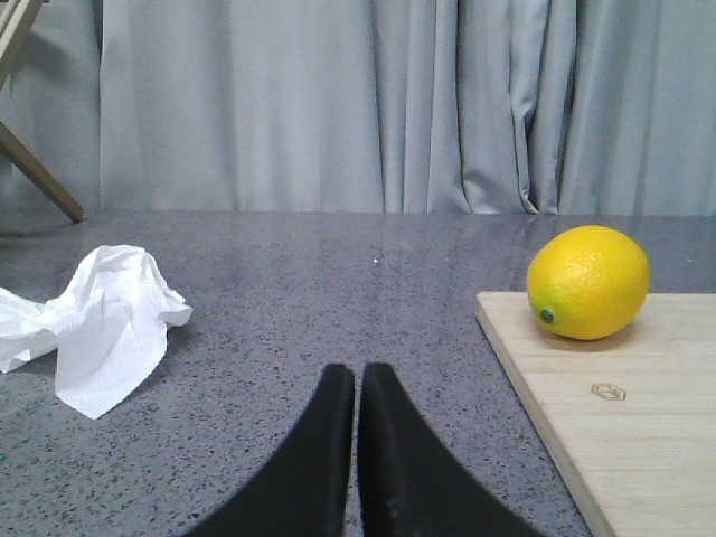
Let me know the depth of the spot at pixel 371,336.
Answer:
0.392 m
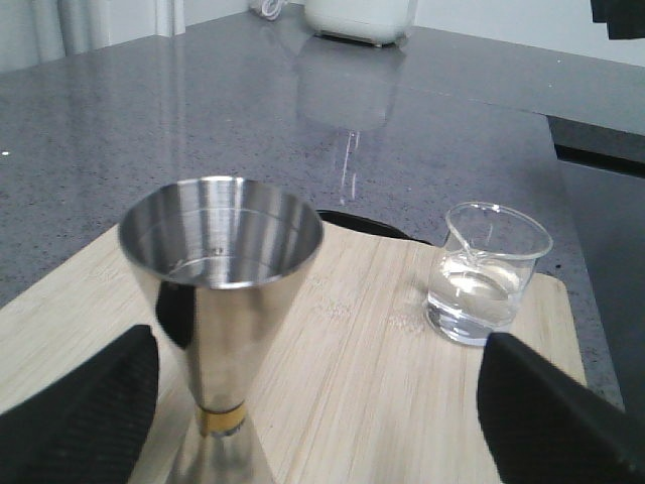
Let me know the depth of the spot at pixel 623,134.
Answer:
0.690 m
